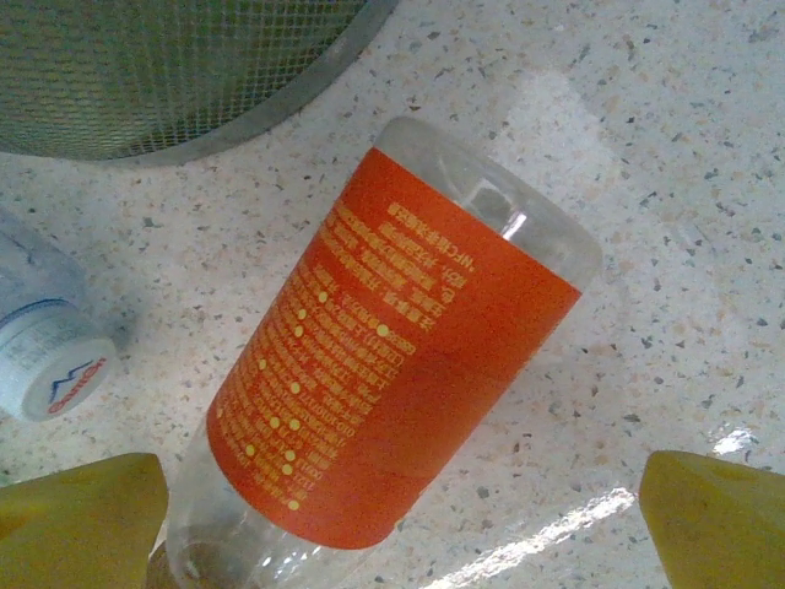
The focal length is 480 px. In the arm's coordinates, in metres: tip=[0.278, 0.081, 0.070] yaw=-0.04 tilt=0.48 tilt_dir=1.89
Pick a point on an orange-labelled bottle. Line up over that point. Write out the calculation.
Orange-labelled bottle: pixel (393, 367)
Going straight down, the gripper lands at: (405, 470)
Gap right in the picture ≈ -0.001 m
Gap up in the picture ≈ 0.022 m
Picture right, in the arm's axes = (cos(yaw), sin(yaw)) = (cos(-0.04), sin(-0.04)) = (0.999, -0.040)
Picture up, in the arm's axes = (-sin(yaw), cos(yaw)) = (0.040, 0.999)
Move = gap right · picture right + gap up · picture up = -0.001 · (0.999, -0.040) + 0.022 · (0.040, 0.999) = (0.000, 0.022) m
Goal = tip + move = (0.278, 0.081) + (0.000, 0.022) = (0.278, 0.103) m
Length of the move = √(0.000² + 0.022²) = 0.022 m
Already lined up (within 0.02 m)? 0.022 ≥ 0.02, so no
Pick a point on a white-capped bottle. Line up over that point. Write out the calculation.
White-capped bottle: pixel (49, 356)
Going straight down, the gripper lands at: (405, 470)
Gap right in the picture ≈ -0.102 m
Gap up in the picture ≈ 0.020 m
Picture right, in the arm's axes = (cos(yaw), sin(yaw)) = (cos(-0.04), sin(-0.04)) = (0.999, -0.040)
Picture up, in the arm's axes = (-sin(yaw), cos(yaw)) = (0.040, 0.999)
Move = gap right · picture right + gap up · picture up = -0.102 · (0.999, -0.040) + 0.020 · (0.040, 0.999) = (-0.101, 0.024) m
Goal = tip + move = (0.278, 0.081) + (-0.101, 0.024) = (0.177, 0.105) m
Length of the move = √((-0.101)² + 0.024²) = 0.104 m
Already lined up (within 0.02 m)? 0.104 ≥ 0.02, so no
